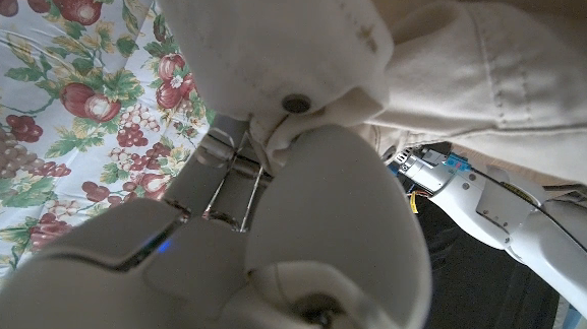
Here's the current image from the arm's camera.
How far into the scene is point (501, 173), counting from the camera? Somewhere near 28.0 centimetres.
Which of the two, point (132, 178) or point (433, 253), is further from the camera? point (433, 253)
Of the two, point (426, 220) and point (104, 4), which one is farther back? Point (426, 220), it's more distant.
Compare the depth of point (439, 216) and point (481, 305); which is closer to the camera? Point (439, 216) is nearer the lens.
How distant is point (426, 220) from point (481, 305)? approx 69.1 centimetres
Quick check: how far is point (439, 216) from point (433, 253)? Somewhere around 15.4 centimetres.
